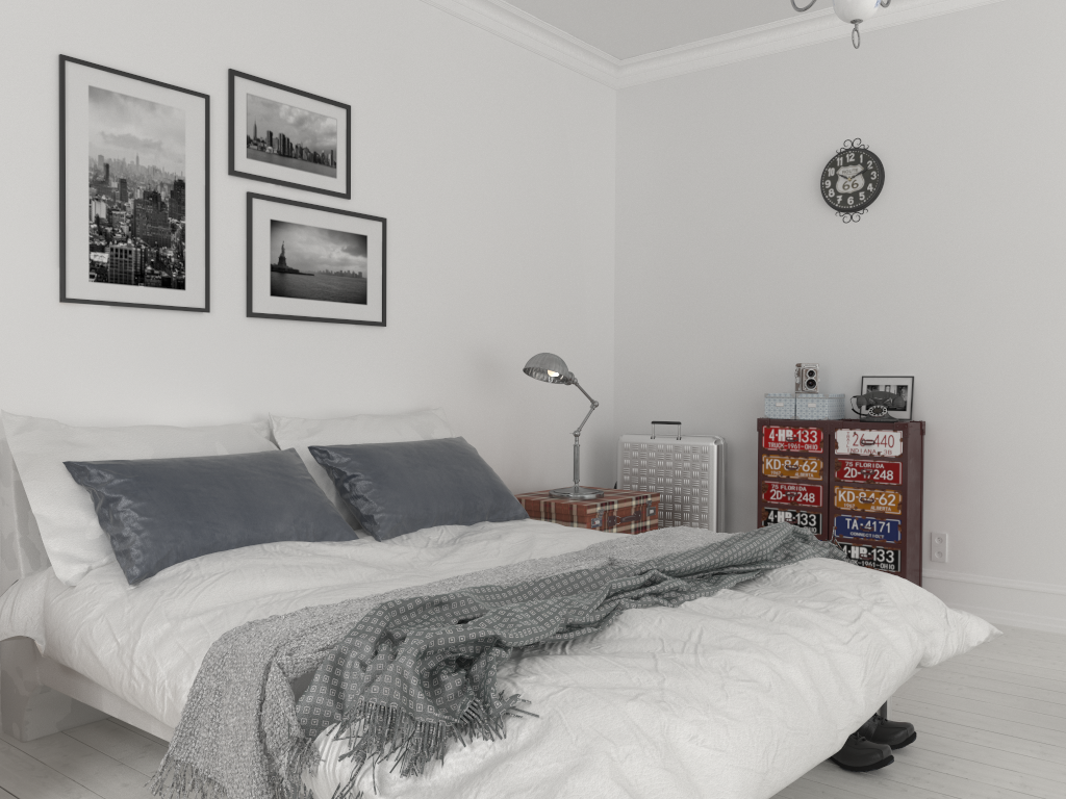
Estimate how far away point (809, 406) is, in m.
4.66
